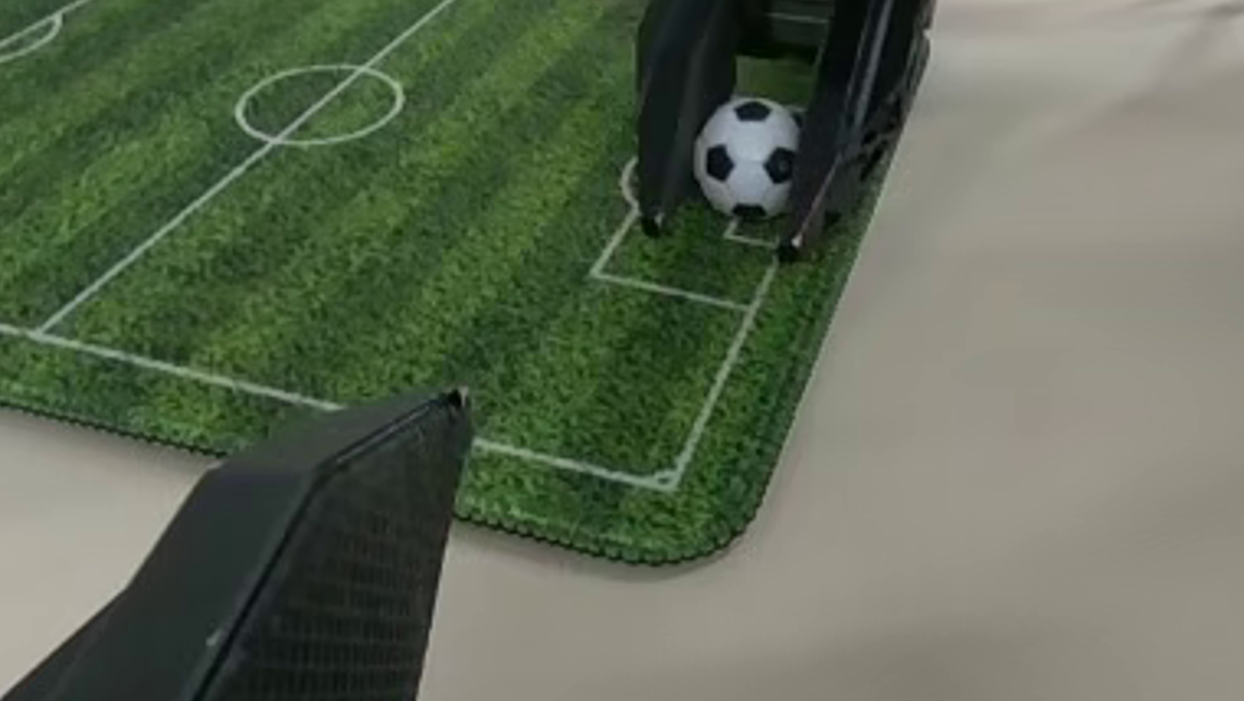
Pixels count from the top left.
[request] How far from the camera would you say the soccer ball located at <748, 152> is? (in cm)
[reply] 24.0cm
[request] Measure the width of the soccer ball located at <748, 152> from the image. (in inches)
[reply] 0.7in
